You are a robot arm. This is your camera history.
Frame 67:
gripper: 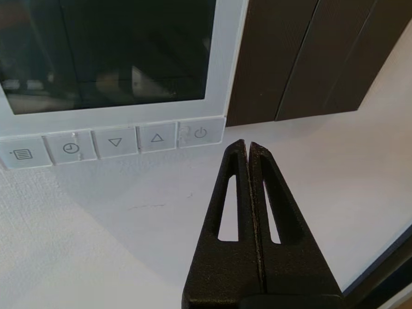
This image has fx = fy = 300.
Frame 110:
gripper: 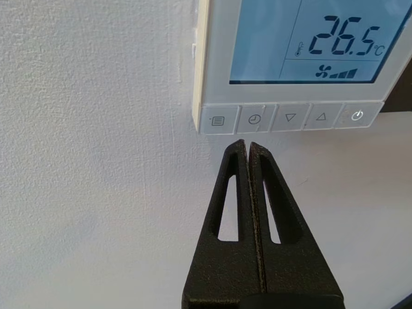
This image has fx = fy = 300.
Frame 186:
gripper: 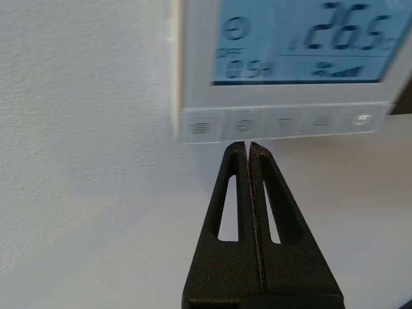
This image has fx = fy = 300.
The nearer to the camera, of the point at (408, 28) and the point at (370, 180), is the point at (408, 28).
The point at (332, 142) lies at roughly 152 mm from the camera.
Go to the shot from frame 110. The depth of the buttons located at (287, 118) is 129 mm.
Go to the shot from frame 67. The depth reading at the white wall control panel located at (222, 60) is 107 mm.
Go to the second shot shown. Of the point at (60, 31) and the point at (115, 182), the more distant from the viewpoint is the point at (115, 182).
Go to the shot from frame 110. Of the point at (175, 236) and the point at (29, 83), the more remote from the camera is the point at (175, 236).
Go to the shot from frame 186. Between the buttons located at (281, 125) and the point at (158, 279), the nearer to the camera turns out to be the buttons located at (281, 125).
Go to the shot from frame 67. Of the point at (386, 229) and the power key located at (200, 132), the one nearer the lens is the power key located at (200, 132).
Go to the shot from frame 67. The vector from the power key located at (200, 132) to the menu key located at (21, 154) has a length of 66 mm.
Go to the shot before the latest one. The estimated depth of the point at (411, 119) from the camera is 173 mm.
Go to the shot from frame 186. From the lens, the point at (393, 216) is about 232 mm away.
